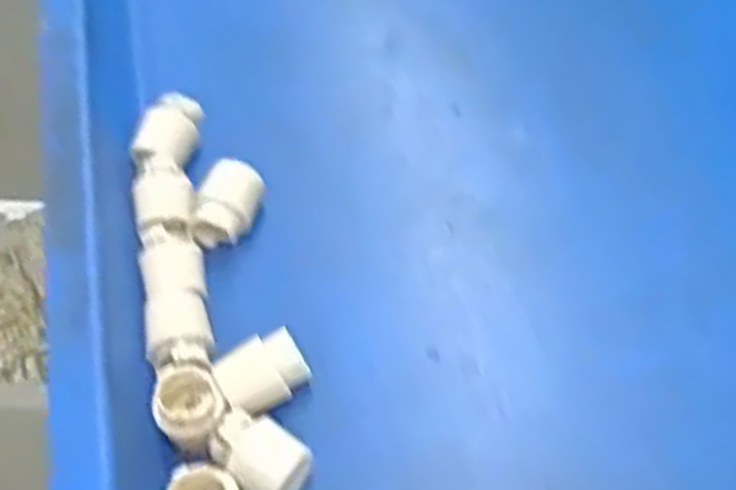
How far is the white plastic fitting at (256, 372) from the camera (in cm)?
31.1
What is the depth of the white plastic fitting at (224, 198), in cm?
34.8
